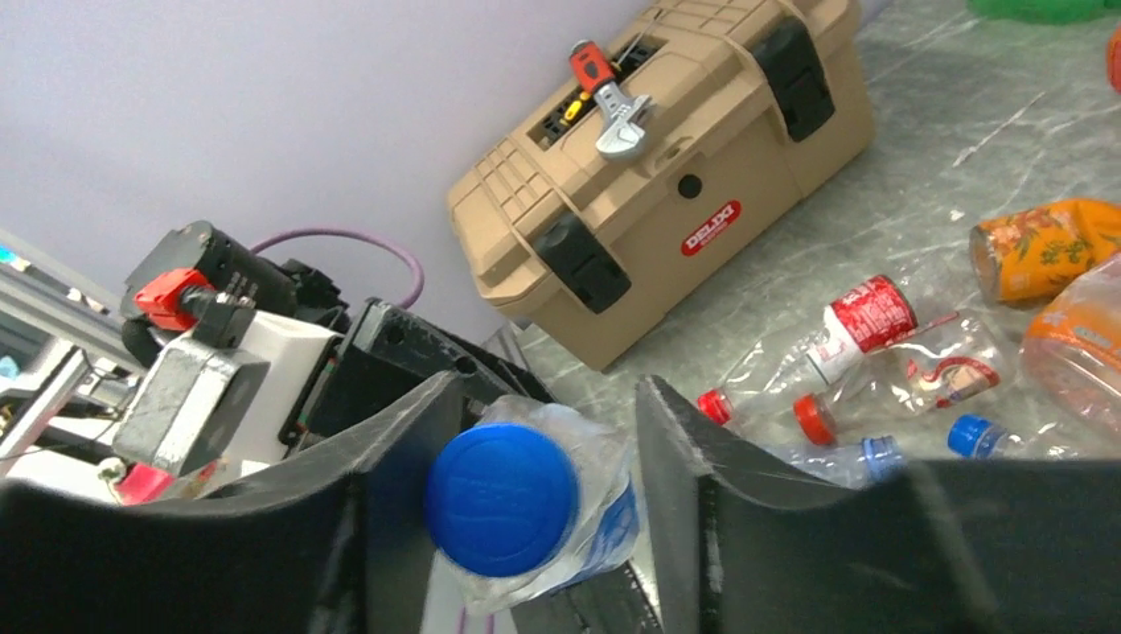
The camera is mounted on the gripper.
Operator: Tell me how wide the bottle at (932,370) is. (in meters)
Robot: ~0.054 m.
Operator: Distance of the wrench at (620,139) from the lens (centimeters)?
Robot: ~49.3 cm.
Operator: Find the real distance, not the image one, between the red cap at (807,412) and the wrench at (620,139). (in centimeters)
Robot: ~27.4 cm.
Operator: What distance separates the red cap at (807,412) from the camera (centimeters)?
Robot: ~45.6 cm.
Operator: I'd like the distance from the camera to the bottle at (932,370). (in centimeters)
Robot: ~40.8 cm.
